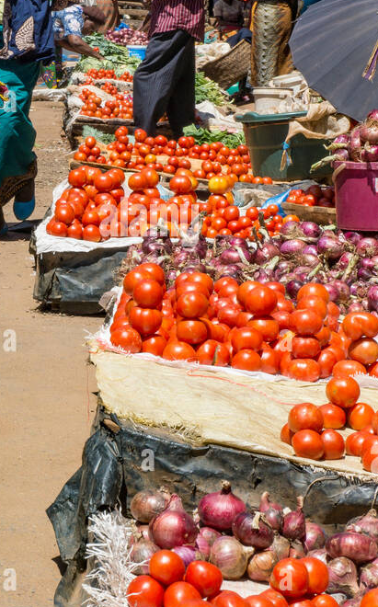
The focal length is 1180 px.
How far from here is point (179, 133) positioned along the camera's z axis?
957 centimetres

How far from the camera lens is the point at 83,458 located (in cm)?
359

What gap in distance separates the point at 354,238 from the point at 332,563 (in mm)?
2093

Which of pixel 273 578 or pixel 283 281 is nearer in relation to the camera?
pixel 273 578

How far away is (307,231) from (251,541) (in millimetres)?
2108

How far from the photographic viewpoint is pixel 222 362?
3952mm

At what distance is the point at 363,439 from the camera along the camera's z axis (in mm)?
3401

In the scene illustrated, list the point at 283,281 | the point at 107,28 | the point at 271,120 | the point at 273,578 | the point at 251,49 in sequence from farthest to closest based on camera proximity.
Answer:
the point at 107,28
the point at 251,49
the point at 271,120
the point at 283,281
the point at 273,578

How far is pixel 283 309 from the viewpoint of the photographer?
4091 millimetres

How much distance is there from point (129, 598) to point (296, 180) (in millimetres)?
5308

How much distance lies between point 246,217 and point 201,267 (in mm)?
1509

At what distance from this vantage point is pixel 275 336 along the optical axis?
3969mm

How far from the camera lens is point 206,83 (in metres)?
14.2

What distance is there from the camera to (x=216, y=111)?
12286 mm

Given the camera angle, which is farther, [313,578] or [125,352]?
[125,352]

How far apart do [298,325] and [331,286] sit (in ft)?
1.60

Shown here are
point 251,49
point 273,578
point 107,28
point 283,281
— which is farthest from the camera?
point 107,28

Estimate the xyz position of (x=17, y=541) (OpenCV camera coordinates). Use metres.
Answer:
(-0.54, 0.75, 3.72)

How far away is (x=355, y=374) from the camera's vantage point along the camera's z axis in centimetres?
382

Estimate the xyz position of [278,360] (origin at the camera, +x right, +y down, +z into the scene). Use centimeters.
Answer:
(29, 19, 389)

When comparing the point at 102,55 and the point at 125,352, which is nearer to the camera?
the point at 125,352

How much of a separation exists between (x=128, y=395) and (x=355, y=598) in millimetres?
964

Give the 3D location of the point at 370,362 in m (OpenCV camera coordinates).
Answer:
(0.60, 0.19, 3.92)
